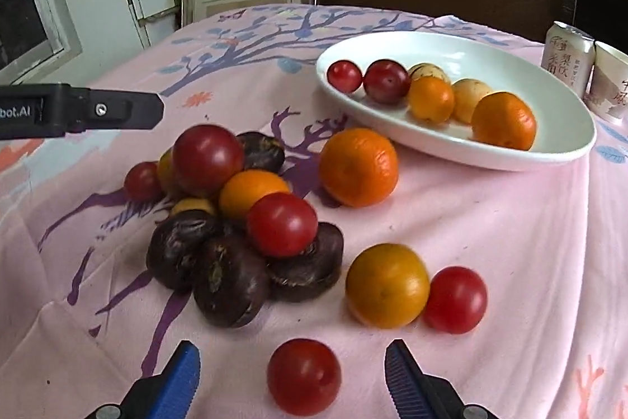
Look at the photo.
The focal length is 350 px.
the small red tomato located at (302,370) how wide
Tell me briefly.
About 3 cm across.

Given the small red tomato located at (302,370) and the white plate, return the one closer to the camera. Tell me briefly.
The small red tomato, by the look of it.

How long would a straight line from the white plate located at (566,128) to the small red tomato located at (302,370) be? Tell me briefly.
30 cm or so.

